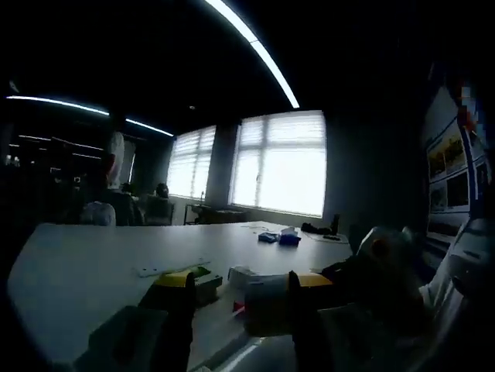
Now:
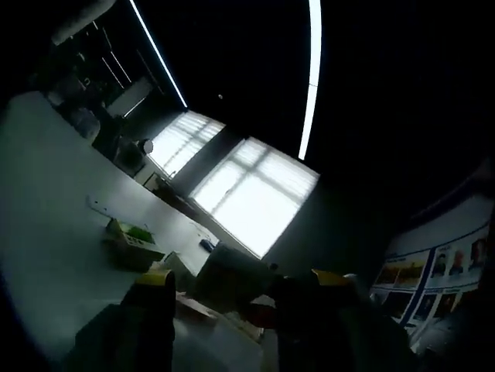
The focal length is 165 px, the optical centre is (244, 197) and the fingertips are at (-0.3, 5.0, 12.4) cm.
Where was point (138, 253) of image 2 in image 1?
[199, 290]
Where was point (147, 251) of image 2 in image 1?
[205, 284]
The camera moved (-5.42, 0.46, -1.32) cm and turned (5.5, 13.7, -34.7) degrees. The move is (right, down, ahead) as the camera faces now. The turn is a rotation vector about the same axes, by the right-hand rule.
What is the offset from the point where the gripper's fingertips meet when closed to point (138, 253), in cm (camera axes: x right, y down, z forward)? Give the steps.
Match in image 1: (199, 290)
Lens distortion: too large to triangulate
Estimated depth: about 25.9 cm
Right of the camera: about -20.9 cm
Down from the camera: about 11.0 cm
Offset = (right, down, depth) - fingertips = (-20.9, 11.0, 25.9) - (-0.3, 5.0, 12.4) = (-20.6, 6.0, 13.5) cm
Is that point where the fingertips would close? no
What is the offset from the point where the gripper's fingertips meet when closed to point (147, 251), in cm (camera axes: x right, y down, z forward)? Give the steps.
Match in image 1: (205, 284)
Lens distortion: too large to triangulate
Estimated depth: about 27.9 cm
Right of the camera: about -19.8 cm
Down from the camera: about 10.9 cm
Offset = (right, down, depth) - fingertips = (-19.8, 10.9, 27.9) - (-0.3, 5.0, 12.4) = (-19.5, 5.9, 15.5) cm
Is that point where the fingertips would close? no
